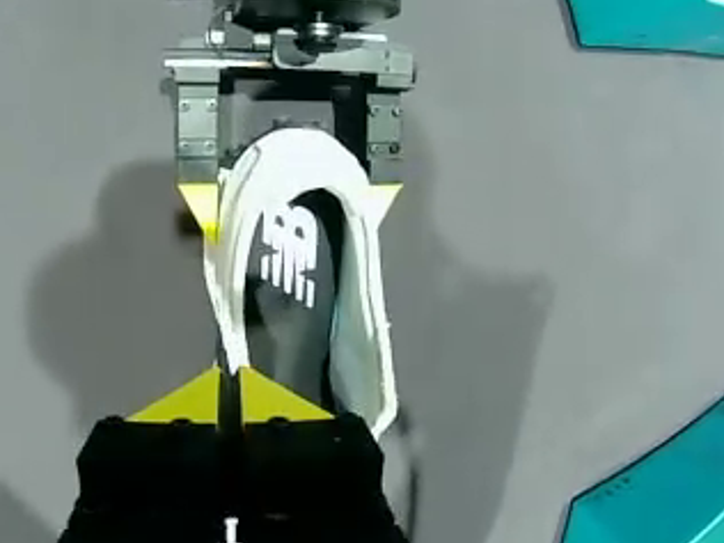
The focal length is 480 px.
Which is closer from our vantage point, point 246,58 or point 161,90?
point 246,58

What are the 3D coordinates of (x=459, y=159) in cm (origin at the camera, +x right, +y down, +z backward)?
(7.0, -7.5, -32.8)

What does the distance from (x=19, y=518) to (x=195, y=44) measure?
369mm

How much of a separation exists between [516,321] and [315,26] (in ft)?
0.875

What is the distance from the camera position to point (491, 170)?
0.336 m

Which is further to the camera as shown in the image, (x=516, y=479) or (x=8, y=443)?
(x=516, y=479)

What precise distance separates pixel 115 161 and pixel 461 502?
37.5 cm

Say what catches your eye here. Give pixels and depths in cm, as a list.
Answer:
- dark insole (292, 260): 26.2 cm

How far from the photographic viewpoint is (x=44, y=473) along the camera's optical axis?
27.7 centimetres

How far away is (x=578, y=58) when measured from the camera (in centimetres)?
35.0

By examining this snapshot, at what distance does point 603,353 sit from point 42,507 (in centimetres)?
47.3

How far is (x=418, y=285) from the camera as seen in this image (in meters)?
0.331

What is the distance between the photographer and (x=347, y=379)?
0.844 ft

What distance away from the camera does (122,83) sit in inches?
10.10

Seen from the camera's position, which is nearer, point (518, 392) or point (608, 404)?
point (518, 392)

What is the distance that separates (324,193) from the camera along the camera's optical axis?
26.1 cm

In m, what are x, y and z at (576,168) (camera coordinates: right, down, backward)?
(0.177, -0.073, -0.360)

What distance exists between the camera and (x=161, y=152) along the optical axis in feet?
0.887
